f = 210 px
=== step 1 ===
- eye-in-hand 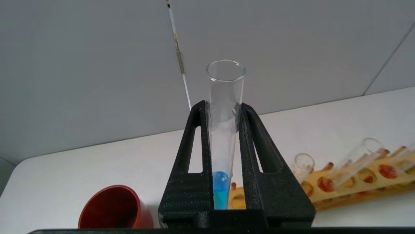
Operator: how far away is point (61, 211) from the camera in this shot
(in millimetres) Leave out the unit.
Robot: 379
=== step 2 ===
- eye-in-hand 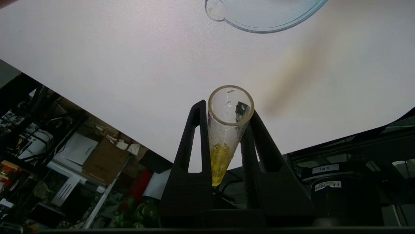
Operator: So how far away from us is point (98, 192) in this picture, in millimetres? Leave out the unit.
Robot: 2621
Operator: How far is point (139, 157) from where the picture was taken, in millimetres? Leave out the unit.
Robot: 2597
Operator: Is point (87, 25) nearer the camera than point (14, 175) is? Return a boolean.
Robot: true
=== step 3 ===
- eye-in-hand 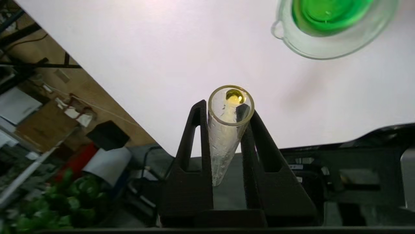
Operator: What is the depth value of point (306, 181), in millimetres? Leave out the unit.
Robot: 376
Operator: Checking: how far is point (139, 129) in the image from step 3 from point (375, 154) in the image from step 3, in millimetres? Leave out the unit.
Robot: 1988
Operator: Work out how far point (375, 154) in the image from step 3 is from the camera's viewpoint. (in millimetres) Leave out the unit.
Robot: 318
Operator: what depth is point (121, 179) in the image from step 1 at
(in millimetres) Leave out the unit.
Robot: 410
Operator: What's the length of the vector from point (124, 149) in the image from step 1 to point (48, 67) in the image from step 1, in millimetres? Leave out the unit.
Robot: 215
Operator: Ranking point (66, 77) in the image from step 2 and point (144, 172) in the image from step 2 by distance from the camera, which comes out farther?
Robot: point (144, 172) in the image from step 2
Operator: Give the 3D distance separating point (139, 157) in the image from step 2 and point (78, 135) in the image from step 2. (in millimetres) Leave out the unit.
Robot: 755
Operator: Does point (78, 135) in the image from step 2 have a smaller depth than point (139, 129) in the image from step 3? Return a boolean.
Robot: false
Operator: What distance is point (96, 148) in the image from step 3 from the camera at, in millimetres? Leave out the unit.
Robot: 2571
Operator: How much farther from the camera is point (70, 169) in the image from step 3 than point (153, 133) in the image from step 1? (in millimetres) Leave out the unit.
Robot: 1683
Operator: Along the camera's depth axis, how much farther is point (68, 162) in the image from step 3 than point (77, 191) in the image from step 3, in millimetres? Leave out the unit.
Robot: 449
